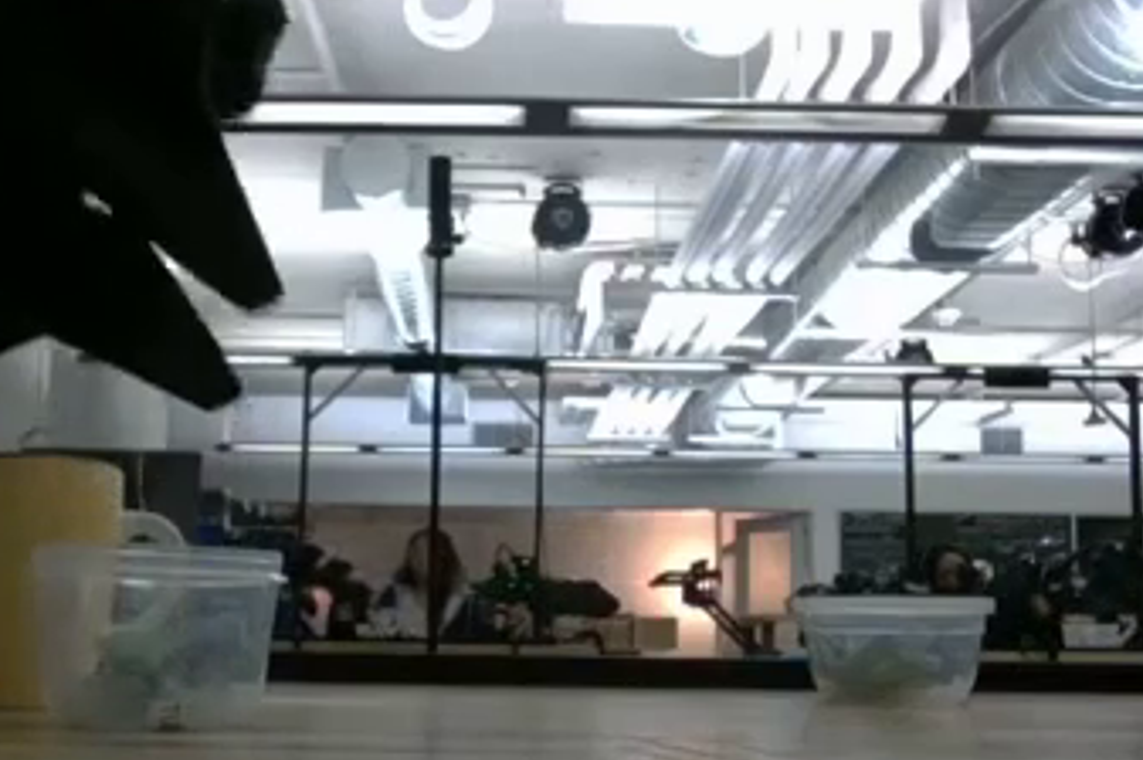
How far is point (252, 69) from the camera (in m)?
0.344
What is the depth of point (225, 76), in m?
0.342
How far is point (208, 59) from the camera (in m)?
0.334
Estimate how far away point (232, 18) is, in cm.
32.3
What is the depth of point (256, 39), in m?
0.333
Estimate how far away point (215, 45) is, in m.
0.330
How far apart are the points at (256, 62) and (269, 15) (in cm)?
1.8
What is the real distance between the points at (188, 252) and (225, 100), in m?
0.115
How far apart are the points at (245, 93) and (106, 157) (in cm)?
11.8
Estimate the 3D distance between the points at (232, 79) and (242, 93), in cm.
0.7
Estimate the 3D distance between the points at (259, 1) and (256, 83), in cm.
3.0
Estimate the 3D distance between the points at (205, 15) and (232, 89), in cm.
8.3
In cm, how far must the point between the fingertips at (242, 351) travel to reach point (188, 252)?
3.3
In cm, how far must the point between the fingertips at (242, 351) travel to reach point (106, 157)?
5.8
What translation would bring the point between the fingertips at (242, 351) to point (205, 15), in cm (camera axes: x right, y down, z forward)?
-0.4, -7.8, -2.1
